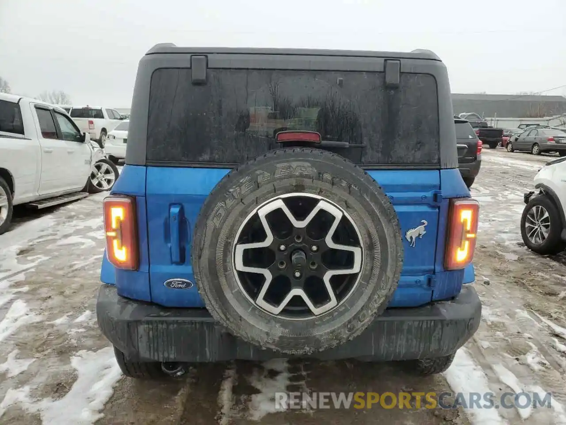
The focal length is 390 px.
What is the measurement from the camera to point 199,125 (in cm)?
216

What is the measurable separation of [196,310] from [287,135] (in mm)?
1085

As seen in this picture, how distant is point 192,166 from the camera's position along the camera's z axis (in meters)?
2.14

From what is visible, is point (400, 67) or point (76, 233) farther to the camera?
point (76, 233)

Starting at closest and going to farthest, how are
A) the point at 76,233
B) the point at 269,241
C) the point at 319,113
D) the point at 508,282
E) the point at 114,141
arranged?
the point at 269,241 < the point at 319,113 < the point at 508,282 < the point at 76,233 < the point at 114,141

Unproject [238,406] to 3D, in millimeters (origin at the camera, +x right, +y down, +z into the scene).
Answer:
(-279, 1204, 2404)

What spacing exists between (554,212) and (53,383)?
5686 millimetres

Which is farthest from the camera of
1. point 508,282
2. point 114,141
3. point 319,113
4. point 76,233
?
point 114,141

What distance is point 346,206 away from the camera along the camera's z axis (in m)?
1.83

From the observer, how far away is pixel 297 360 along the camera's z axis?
287 centimetres

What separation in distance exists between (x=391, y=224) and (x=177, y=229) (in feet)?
3.65

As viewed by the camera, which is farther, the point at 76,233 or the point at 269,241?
the point at 76,233

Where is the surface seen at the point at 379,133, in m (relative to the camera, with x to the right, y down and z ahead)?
(0.55, -0.45, 2.21)

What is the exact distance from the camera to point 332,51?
7.21ft

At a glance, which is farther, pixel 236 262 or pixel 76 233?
pixel 76 233

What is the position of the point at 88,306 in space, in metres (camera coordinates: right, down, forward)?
(-1.90, 0.91, 3.77)

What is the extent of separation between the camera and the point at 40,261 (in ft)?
16.2

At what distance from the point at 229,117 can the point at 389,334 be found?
1.48 meters

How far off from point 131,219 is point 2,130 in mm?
5485

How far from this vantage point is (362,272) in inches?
74.3

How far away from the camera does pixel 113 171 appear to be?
9.59 m

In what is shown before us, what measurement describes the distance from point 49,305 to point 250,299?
2846 millimetres

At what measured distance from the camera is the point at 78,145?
7.79m
